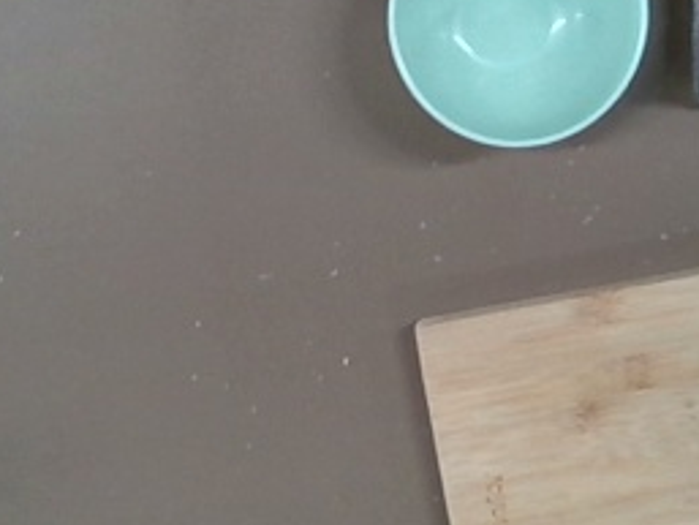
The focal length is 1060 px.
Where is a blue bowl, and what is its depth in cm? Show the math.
Position in the image: (515, 12)
Edge pixels: (390, 16), (648, 16)
Span in pixels = 648 - 390 = 258 px
Physical span ≈ 12.0 cm
Depth = focal length · physical span / span in pixels = 1060 · 12.0 / 258 = 49.3 cm
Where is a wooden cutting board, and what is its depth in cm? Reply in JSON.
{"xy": [678, 414], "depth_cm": 54.7}
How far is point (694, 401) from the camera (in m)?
0.546
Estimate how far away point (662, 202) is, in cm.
54.8
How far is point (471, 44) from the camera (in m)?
0.530
